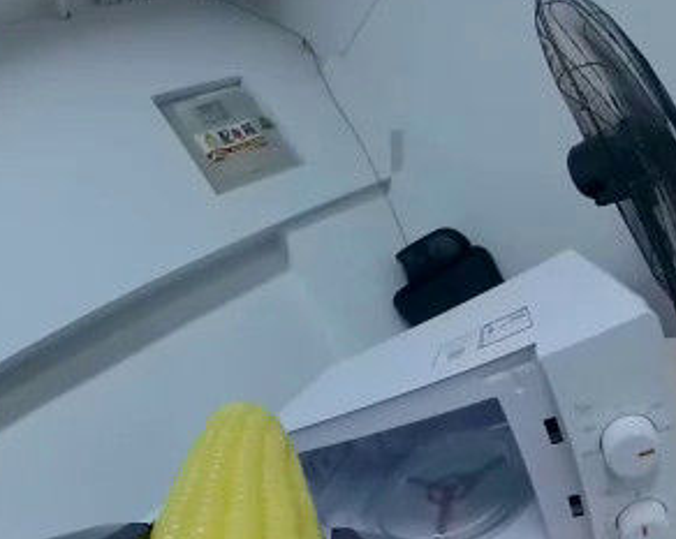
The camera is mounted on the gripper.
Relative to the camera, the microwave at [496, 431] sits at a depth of 508 millimeters.
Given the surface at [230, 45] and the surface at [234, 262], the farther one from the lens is the surface at [230, 45].
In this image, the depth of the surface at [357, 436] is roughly 325 millimeters.
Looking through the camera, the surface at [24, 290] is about 820 millimeters away.
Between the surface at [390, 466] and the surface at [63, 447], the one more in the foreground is the surface at [390, 466].
